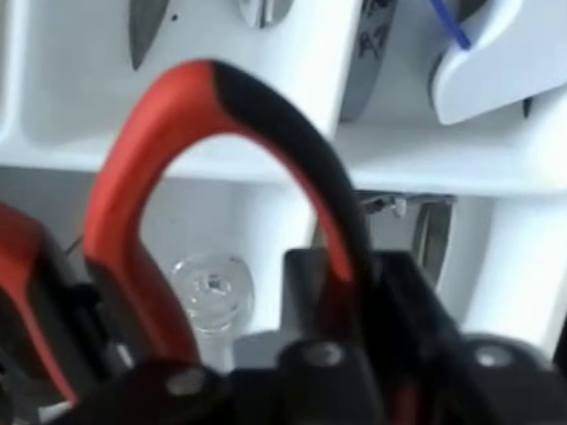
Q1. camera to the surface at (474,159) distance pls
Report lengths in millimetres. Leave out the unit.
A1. 337

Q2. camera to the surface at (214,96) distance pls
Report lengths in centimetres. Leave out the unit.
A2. 14.2

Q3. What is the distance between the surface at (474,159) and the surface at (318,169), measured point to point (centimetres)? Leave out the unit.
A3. 19.5

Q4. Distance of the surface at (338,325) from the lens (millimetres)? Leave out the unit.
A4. 144

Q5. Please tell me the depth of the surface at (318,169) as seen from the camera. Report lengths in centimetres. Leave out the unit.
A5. 15.1

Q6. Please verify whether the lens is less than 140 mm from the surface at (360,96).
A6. no

